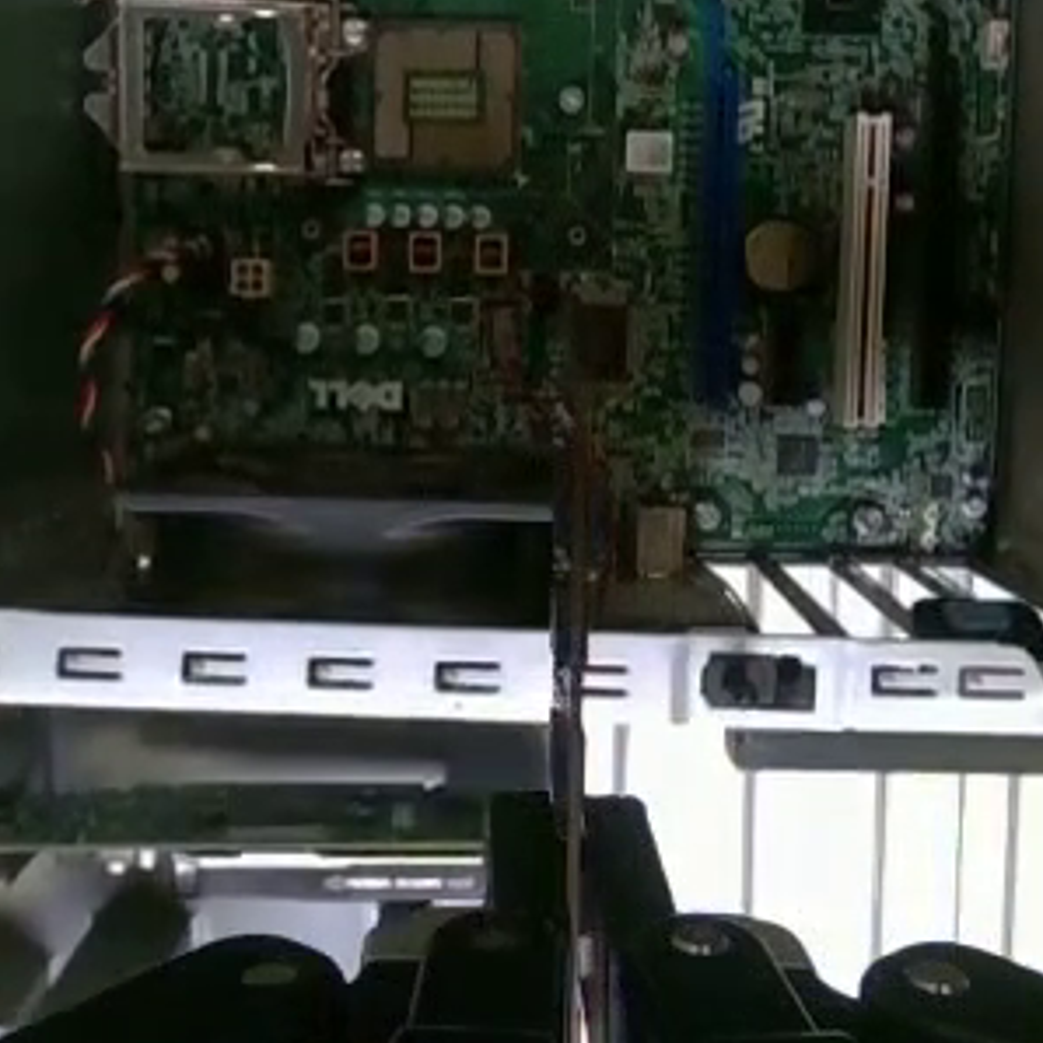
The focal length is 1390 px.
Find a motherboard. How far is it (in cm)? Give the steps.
Location: (554, 78)
Endpoints: (94, 105), (1008, 127)
Size in pixels = √((1008 − 94)² + (127 − 105)²) = 914 px
Real size ≈ 25.0 cm
Distance from the camera = focal length × real size ÷ size in pixels = 1390 × 25.0 ÷ 914 = 38.0 cm
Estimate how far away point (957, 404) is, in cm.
38.9
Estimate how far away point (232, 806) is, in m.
0.371
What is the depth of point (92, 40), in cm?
36.3
